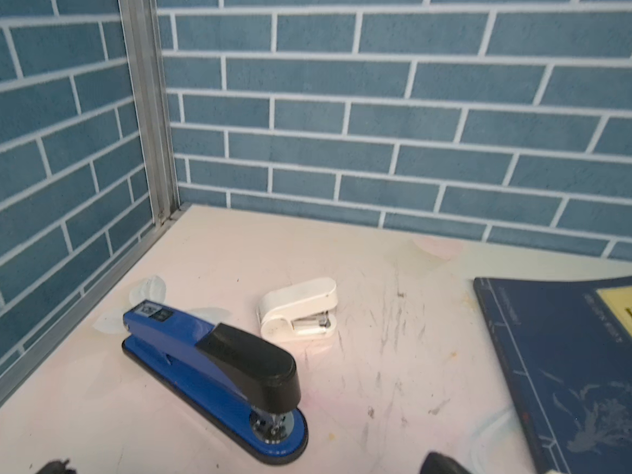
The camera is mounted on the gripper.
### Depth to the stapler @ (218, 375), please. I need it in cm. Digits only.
20.9

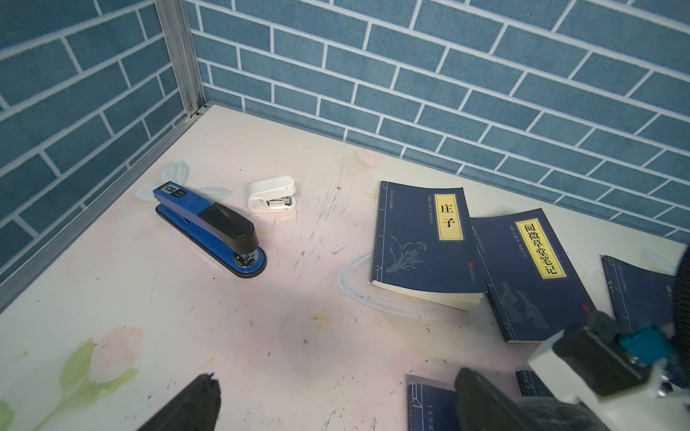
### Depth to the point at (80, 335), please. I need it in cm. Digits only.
21.6

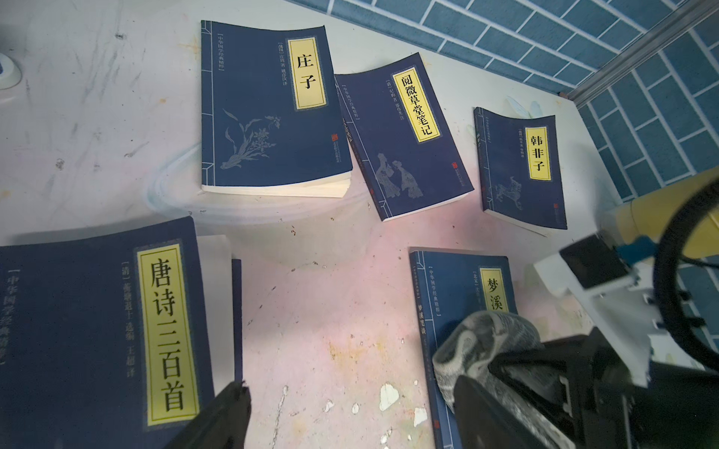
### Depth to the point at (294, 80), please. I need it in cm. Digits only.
25.8

